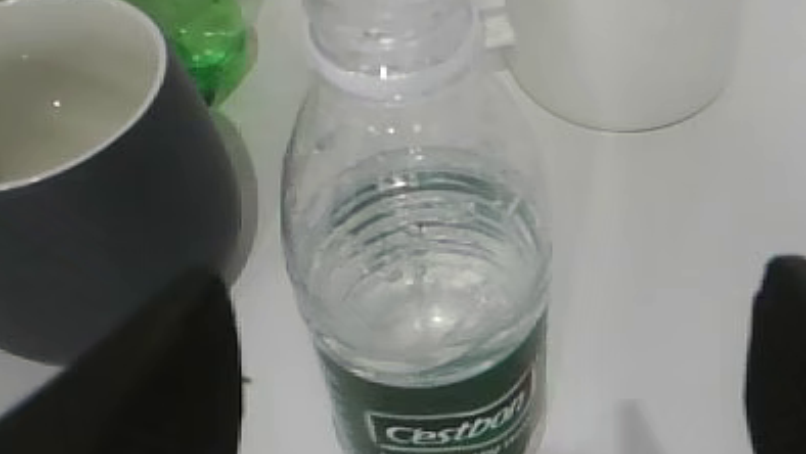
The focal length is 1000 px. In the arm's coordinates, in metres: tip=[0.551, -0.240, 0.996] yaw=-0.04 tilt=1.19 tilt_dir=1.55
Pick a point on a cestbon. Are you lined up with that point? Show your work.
Cestbon: at (422, 275)
Going straight down, the gripper lands: below the image
Gap right in the image ~ -0.016 m
Gap up in the image ~ 0.046 m
Image right, in the arm's axes = (cos(yaw), sin(yaw)) = (cos(-0.04), sin(-0.04)) = (0.999, -0.040)
Image up, in the arm's axes = (-sin(yaw), cos(yaw)) = (0.040, 0.999)
Move = gap right * image right + gap up * image up = -0.016 * (0.999, -0.040) + 0.046 * (0.040, 0.999) = (-0.014, 0.047) m
New position = tip + move = (0.551, -0.240) + (-0.014, 0.047) = (0.537, -0.193) m
Length of the move = sqrt((-0.014)**2 + 0.047**2) = 0.049 m
Lined up (within 0.02 m)? 0.049 >= 0.02, so no
